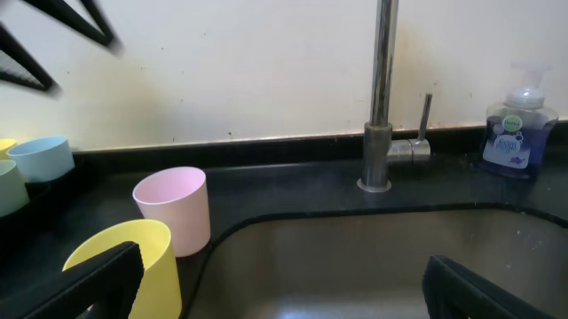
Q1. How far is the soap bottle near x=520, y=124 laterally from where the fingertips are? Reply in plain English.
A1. About 0.317 m right.

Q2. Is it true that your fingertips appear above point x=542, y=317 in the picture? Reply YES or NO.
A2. YES.

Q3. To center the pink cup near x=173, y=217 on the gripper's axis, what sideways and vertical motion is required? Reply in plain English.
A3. Move 0.115 m left and 0.113 m down.

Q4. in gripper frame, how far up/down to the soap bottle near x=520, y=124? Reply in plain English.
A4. Move the gripper 0.064 m down.

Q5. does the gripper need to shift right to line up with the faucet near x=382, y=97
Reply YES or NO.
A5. YES

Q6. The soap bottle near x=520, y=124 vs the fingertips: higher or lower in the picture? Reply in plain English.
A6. The soap bottle near x=520, y=124 is higher in the picture.

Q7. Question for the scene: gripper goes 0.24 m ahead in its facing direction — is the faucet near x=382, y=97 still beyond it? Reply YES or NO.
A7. YES

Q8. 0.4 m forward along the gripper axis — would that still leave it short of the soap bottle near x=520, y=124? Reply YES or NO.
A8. NO

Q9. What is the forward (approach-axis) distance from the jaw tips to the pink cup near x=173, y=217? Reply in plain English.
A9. 0.162 m along the approach axis.

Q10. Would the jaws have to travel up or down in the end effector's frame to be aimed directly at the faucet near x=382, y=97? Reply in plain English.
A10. Move down.

